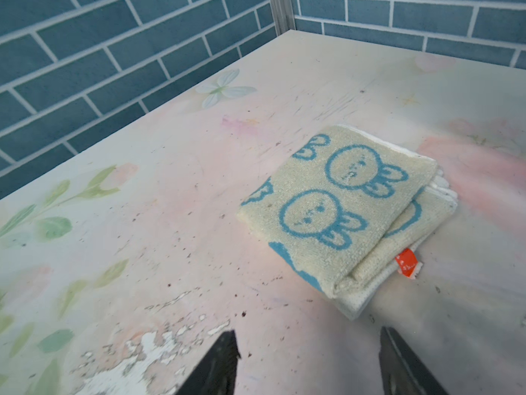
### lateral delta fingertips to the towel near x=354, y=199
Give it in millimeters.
right by 40

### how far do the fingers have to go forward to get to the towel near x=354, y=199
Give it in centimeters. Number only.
11.4

